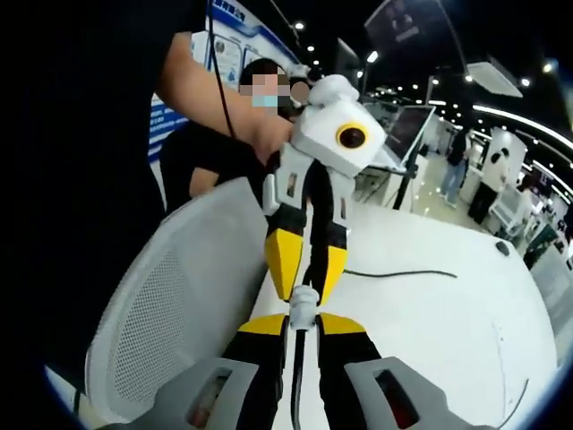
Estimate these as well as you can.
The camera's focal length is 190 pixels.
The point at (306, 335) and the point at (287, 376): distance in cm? 7.6
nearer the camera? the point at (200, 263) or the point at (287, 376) point at (287, 376)
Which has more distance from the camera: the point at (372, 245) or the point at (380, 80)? point at (380, 80)
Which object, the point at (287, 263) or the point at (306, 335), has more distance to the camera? point at (306, 335)
